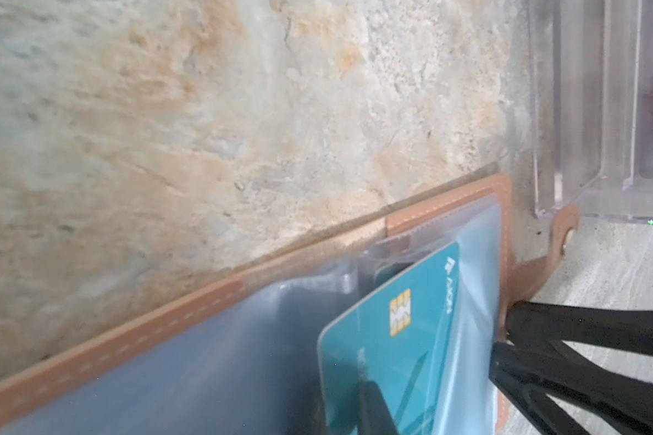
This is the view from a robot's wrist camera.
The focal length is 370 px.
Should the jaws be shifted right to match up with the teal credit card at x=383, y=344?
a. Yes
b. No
a.
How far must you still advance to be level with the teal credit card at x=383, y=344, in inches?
0.5 inches
